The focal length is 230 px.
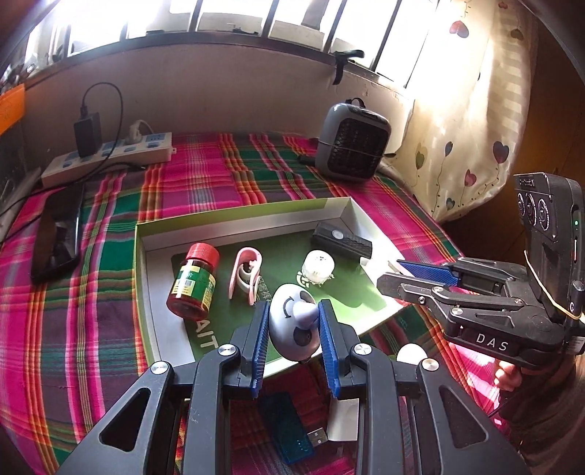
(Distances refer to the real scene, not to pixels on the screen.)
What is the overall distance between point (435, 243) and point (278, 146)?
0.342 m

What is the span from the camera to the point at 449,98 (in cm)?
36.2

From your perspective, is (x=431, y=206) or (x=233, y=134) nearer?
(x=233, y=134)

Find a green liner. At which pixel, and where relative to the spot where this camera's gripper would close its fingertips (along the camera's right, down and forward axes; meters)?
[252, 219], offset (-0.038, -0.063, 0.089)

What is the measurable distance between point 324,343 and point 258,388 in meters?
0.036

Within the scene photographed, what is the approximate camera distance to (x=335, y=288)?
210mm

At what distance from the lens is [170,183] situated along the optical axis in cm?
25.6

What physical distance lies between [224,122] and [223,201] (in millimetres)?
245

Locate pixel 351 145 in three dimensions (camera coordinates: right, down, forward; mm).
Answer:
(96, -163, 323)

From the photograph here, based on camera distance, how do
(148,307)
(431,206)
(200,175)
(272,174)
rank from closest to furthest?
1. (148,307)
2. (200,175)
3. (272,174)
4. (431,206)

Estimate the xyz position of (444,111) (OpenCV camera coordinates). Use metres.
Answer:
(0.381, -0.340, 0.388)

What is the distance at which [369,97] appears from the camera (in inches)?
17.42

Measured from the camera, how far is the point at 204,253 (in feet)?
0.542

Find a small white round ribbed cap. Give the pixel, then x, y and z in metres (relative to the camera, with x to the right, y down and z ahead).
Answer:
(318, 269), at (0.024, 0.018, 0.199)

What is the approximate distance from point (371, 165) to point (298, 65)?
0.847 ft

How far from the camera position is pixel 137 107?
281 mm

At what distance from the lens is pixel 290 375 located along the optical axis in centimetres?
14.7

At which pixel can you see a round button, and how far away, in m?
(337, 234), 0.230 m

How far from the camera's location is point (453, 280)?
5.68 inches

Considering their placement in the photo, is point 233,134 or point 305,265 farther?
point 233,134
